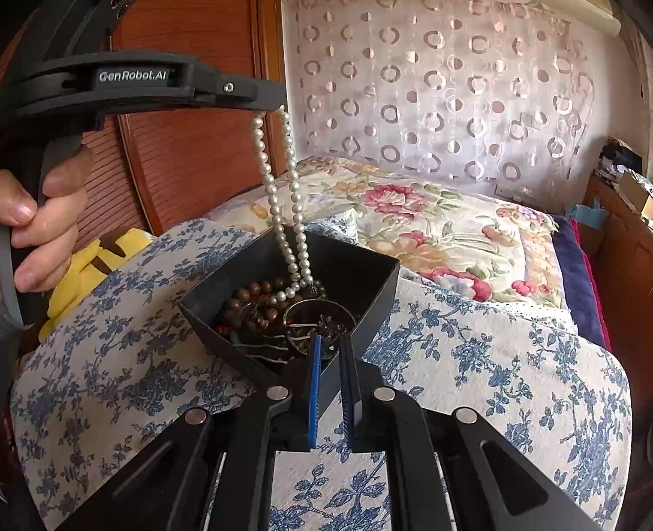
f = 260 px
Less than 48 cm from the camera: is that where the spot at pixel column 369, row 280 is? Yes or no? Yes.
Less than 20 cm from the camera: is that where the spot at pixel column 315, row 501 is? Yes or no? Yes.
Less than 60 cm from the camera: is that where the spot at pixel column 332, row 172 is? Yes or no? No.
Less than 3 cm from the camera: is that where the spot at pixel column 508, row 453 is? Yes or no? No.
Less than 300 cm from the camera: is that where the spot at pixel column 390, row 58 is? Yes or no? Yes.
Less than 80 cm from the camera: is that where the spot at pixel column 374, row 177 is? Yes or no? No.
